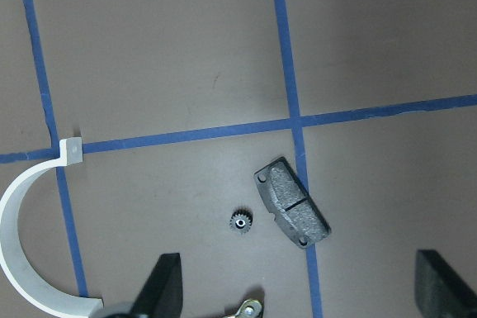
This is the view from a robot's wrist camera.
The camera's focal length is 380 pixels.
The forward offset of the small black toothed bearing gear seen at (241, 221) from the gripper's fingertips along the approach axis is 21.2 centimetres.
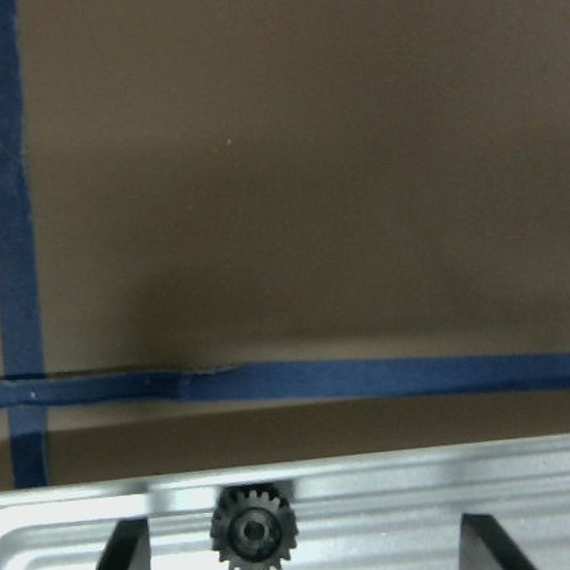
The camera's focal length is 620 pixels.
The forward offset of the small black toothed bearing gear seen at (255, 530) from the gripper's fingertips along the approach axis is 0.7 centimetres.
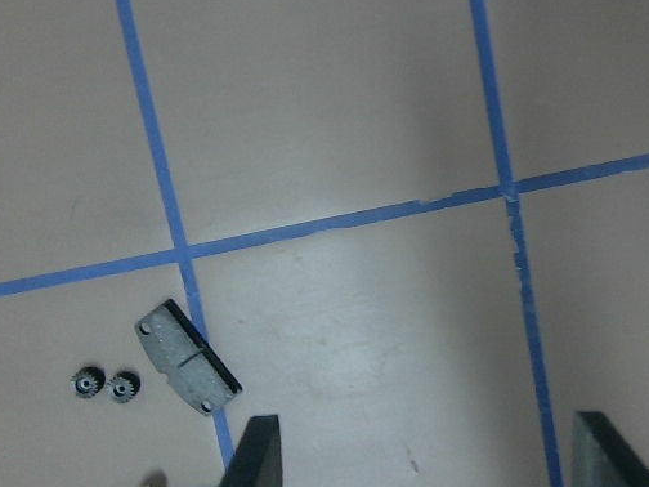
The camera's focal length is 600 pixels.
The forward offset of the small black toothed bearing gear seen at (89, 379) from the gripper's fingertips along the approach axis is 27.9 centimetres.
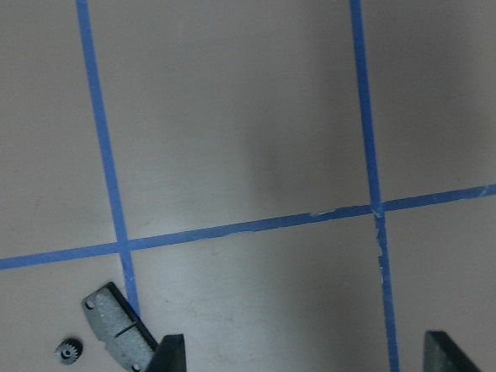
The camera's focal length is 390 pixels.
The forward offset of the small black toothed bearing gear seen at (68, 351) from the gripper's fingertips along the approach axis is 19.6 centimetres.
